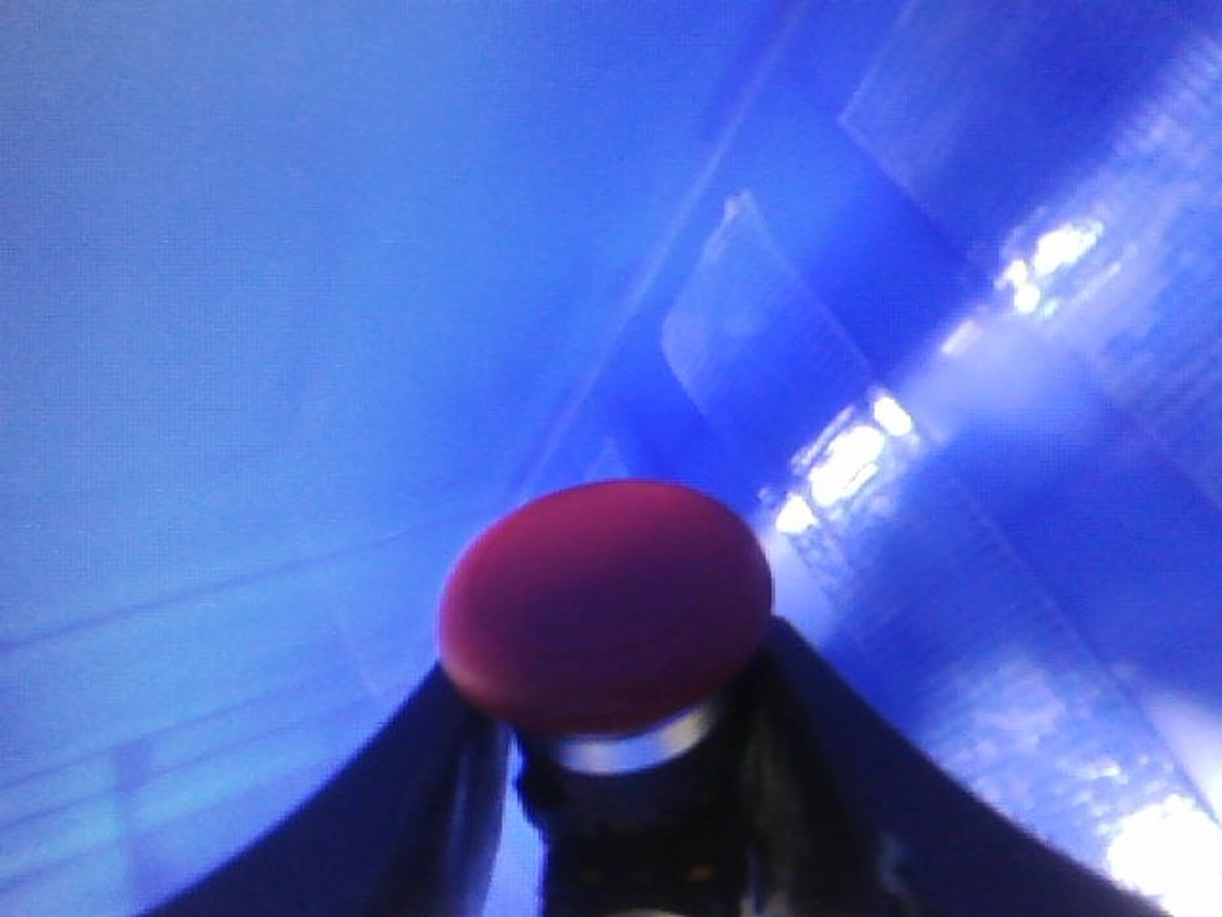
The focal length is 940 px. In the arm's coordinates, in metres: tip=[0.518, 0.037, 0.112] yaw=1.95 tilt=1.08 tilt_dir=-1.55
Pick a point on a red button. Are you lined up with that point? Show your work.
Red button: pixel (608, 602)
Where the gripper would land if lowered straight down: (880, 645)
Gap right in the image: about 0.021 m, after correcting for the viewing angle (in raw pixels, the point is left of the landing spot)
Gap up in the image: about 0.017 m
Image right, in the arm's axes = (cos(yaw), sin(yaw)) = (cos(1.95), sin(1.95)) = (-0.370, 0.929)
Image up, in the arm's axes = (-sin(yaw), cos(yaw)) = (-0.929, -0.370)
Move = gap right * image right + gap up * image up = 0.021 * (-0.370, 0.929) + 0.017 * (-0.929, -0.370) = (-0.024, 0.013) m
Goal = tip + move = (0.518, 0.037) + (-0.024, 0.013) = (0.494, 0.050) m
Distance to move = sqrt((-0.024)^2 + 0.013^2) = 0.027 m
Lined up (within 0.02 m)? 0.027 >= 0.02, so no
